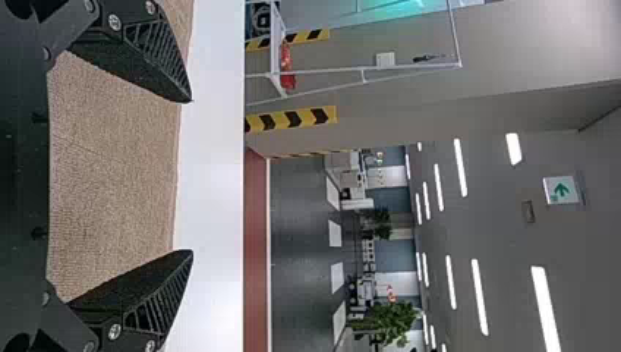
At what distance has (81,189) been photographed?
0.776ft

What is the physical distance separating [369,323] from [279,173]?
6.088 metres

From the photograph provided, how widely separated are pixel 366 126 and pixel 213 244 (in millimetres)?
2041

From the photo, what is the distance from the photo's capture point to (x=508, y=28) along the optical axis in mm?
2040

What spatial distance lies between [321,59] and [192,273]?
2128mm

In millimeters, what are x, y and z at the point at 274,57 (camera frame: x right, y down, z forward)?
(-251, -719, 1958)

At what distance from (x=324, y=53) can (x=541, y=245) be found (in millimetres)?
3065

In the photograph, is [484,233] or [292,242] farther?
[484,233]

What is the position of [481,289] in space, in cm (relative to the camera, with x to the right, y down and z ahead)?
(292.7, 202.9, 557.3)

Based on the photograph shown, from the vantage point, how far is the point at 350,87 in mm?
2156

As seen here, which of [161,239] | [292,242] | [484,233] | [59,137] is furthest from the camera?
[484,233]

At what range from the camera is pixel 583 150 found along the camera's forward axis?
2554 millimetres

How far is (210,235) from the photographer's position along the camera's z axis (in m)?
0.429

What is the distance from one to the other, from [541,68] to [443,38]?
2.029 ft

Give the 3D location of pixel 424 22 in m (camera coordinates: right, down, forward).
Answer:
(0.752, -1.050, 2.186)

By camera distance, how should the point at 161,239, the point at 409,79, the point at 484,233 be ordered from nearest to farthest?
the point at 161,239 → the point at 409,79 → the point at 484,233

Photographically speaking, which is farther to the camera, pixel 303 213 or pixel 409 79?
pixel 303 213

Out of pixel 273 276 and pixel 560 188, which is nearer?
pixel 560 188

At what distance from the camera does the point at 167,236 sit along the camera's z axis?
0.318 meters

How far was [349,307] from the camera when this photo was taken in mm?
8664

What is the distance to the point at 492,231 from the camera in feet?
15.734

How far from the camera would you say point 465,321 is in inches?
269.75

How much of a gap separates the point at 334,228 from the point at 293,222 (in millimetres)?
3527
